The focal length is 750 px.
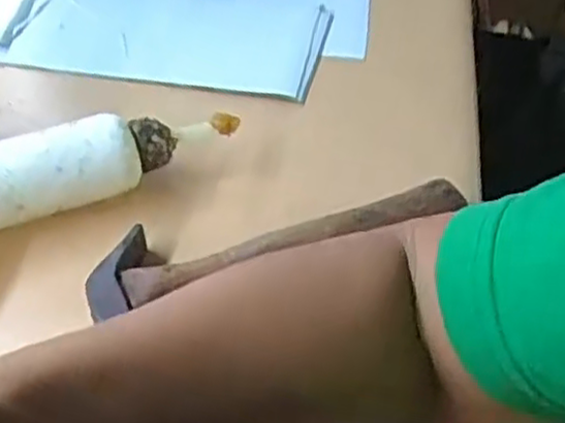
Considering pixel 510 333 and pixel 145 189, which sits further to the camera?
pixel 145 189

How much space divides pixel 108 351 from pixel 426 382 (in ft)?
0.393

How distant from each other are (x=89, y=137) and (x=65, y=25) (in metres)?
0.167

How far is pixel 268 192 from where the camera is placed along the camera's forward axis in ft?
1.424

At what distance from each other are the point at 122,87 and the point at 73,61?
4.3 cm

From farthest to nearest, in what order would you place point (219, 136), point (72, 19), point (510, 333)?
point (72, 19) > point (219, 136) > point (510, 333)

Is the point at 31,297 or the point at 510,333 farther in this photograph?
the point at 31,297

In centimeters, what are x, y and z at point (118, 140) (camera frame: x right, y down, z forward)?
(-8.8, -3.8, 39.9)

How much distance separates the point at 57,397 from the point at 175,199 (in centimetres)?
24.7

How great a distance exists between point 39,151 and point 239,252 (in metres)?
0.116

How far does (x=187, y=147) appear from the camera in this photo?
0.430m

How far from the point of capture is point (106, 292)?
356 millimetres

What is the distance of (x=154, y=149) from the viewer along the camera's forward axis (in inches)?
16.20

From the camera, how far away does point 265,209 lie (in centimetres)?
42.7

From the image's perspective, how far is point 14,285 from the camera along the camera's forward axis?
37.7cm

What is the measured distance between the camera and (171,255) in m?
0.408

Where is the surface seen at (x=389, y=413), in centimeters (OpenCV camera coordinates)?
(3.8, 7.1, 26.4)

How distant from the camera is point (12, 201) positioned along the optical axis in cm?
38.3

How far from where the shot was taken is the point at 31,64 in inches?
19.80

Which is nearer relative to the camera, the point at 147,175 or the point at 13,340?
the point at 13,340

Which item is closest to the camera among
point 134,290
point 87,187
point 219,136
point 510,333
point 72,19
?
point 510,333

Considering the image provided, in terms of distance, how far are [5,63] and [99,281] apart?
0.722 ft

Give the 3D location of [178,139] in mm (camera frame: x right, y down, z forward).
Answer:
(-59, -41, 421)
